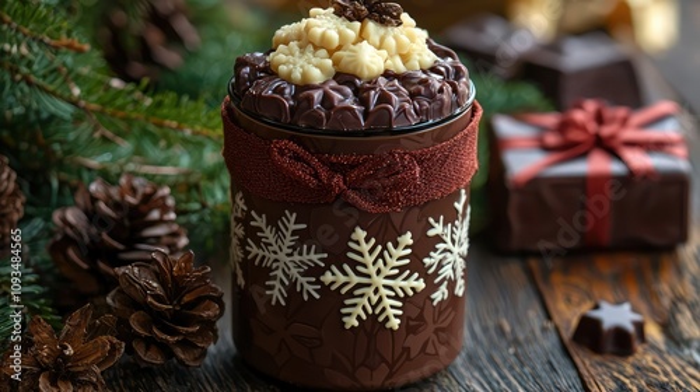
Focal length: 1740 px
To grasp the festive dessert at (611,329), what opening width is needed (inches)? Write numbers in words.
One inch

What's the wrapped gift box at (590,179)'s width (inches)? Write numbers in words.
Four inches

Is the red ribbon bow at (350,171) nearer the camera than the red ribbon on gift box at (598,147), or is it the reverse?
The red ribbon bow

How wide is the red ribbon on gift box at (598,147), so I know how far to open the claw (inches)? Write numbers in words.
Three inches

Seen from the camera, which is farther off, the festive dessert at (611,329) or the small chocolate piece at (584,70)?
The small chocolate piece

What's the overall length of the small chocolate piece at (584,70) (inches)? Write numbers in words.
Two inches

